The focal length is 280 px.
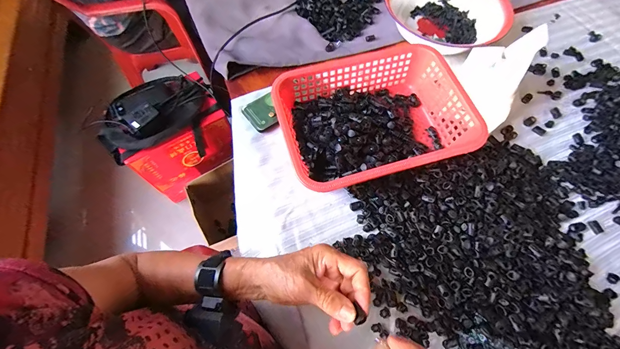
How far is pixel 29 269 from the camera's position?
9.40 inches

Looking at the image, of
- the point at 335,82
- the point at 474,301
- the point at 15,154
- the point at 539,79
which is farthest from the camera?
the point at 15,154

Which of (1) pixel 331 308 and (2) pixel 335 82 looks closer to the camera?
(1) pixel 331 308

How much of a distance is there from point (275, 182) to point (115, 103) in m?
0.59

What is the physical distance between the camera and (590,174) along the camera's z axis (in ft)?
1.52

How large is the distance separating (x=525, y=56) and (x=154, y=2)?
2.651ft

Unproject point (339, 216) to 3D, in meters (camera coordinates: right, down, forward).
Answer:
(0.047, 0.068, 0.452)

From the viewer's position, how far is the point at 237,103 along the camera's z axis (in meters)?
0.54

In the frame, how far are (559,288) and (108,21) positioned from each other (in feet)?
3.46

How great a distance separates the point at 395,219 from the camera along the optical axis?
42.4 centimetres

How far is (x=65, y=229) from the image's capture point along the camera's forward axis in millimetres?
888

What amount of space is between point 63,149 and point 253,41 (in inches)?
25.48

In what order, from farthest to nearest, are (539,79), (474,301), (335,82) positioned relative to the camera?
1. (539,79)
2. (335,82)
3. (474,301)

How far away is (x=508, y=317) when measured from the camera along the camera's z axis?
34.4 centimetres

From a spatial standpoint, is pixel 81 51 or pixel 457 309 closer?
pixel 457 309

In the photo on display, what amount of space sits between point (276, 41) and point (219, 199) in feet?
1.74

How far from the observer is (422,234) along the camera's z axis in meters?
0.41

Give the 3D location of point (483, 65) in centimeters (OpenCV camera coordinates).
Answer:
(31.3, -19.6, 50.7)

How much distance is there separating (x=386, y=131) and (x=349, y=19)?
0.31m

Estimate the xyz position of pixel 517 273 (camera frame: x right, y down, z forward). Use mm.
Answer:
(270, 130, 366)

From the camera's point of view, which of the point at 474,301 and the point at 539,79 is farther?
the point at 539,79

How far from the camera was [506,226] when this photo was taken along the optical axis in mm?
391

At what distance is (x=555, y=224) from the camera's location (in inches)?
16.87
